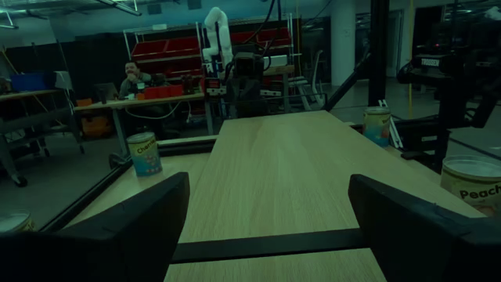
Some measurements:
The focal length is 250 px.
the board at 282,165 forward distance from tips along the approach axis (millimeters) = 148
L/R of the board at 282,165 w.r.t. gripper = right
